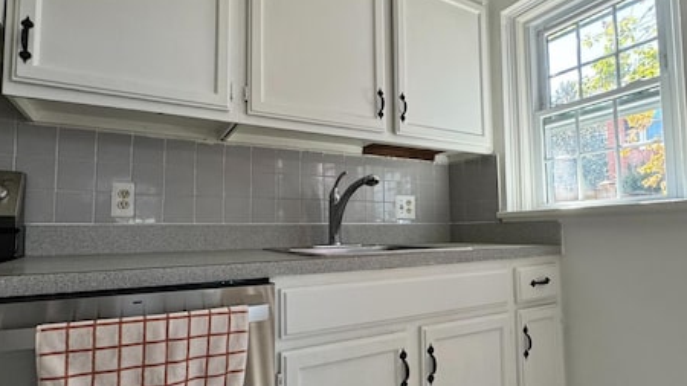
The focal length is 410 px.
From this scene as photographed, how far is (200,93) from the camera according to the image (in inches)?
52.7

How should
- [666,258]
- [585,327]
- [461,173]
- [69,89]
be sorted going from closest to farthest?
[69,89], [666,258], [585,327], [461,173]

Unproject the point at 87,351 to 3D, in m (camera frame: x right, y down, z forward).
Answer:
(-0.51, 0.32, 0.82)

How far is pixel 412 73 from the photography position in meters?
1.80

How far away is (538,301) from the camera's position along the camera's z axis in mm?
1626

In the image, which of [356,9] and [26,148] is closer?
[26,148]

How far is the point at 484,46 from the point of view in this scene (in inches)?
80.6

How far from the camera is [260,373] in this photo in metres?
1.03

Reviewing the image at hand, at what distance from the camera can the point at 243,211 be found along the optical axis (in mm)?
1668

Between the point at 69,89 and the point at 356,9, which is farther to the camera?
the point at 356,9

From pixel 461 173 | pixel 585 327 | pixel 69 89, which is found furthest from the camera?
pixel 461 173

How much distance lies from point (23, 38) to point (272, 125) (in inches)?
28.3

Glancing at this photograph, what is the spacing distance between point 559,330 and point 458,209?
2.49 ft

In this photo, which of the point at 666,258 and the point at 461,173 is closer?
the point at 666,258

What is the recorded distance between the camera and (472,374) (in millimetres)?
1407

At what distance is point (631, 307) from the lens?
4.86 feet

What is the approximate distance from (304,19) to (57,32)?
782 mm

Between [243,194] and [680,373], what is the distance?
1.68m

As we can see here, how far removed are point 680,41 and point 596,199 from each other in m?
0.63

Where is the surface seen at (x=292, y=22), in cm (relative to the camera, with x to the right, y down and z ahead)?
(-19, -62, 152)

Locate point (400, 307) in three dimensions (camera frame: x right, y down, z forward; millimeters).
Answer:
(180, 361, 1276)

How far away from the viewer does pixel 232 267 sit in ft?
3.41

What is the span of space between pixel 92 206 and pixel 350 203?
1.04m
